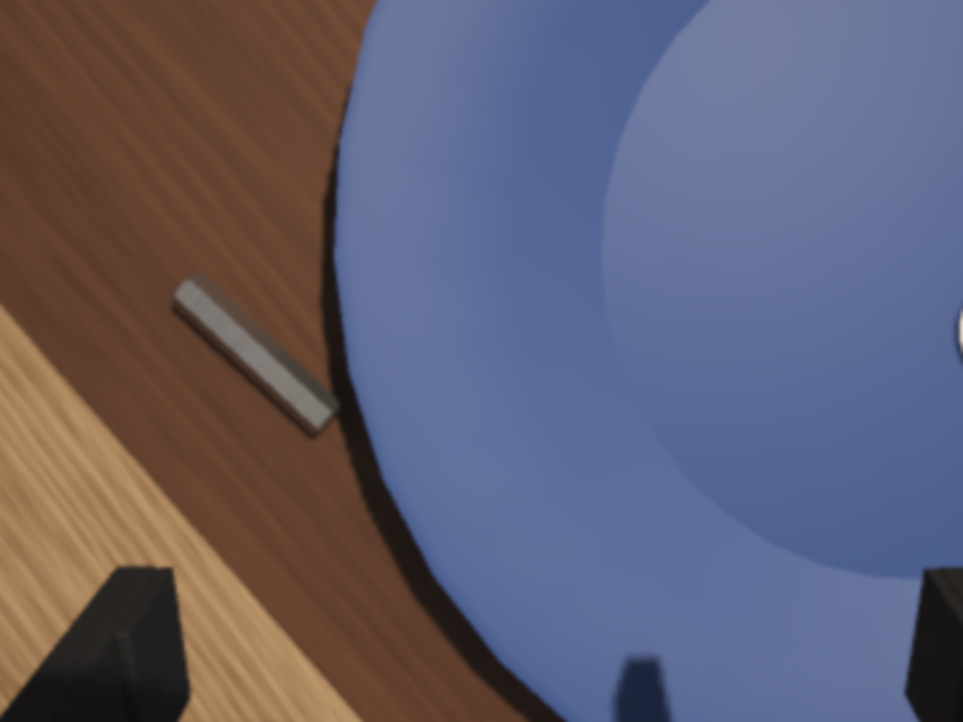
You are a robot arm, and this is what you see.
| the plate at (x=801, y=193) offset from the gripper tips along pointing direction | 12 cm |
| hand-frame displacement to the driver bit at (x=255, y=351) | 6 cm left, then 0 cm up, then 10 cm forward |
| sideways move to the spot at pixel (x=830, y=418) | 6 cm right |
